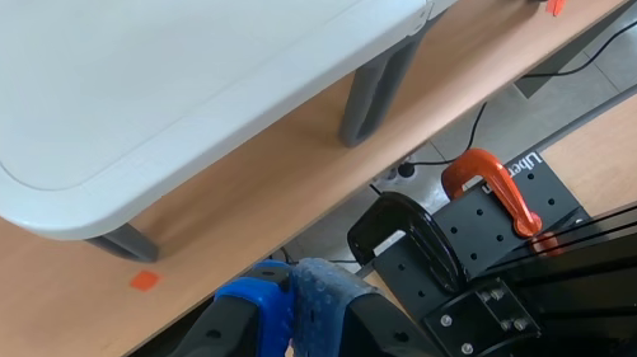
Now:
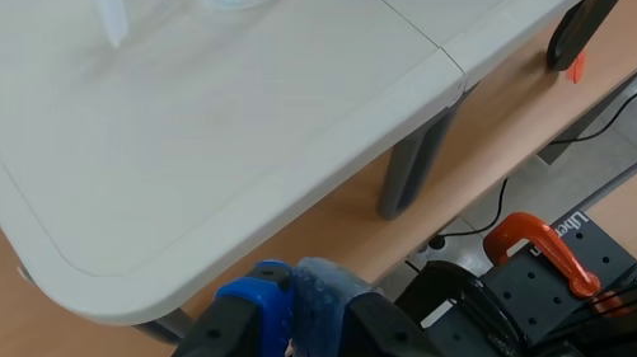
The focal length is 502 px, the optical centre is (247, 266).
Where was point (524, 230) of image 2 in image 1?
[479, 167]
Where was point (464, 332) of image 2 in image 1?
[409, 262]
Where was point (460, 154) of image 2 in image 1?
[429, 83]
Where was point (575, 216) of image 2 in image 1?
[530, 156]
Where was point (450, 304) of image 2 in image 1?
[400, 235]
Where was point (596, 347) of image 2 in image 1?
[524, 285]
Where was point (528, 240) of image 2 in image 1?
[481, 177]
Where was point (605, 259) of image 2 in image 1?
[551, 201]
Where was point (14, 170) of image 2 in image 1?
out of view
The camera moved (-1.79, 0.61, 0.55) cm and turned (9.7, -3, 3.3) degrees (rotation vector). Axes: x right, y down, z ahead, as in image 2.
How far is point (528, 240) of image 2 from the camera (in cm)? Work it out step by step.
In image 1: (481, 177)
Lens distortion: small
Without the rotation = (481, 177) rotated by (-9.7, 3, -3.3) degrees = (506, 248)
Parallax in x = 506 - 528 = -22 px
Pixels from centre = 506 - 247 = 259 px
Depth = (focal length * move right - pixels from centre * move ahead) / parallax = (502 * (-1.79) - 259 * 0.55) / (-22) = (-898.58 - 142.45) / (-22) = -1041.03 / (-22) = 47.3 cm
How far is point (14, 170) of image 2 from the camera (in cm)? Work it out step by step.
In image 1: out of view, so can't triangulate
Estimated depth: about 29.6 cm
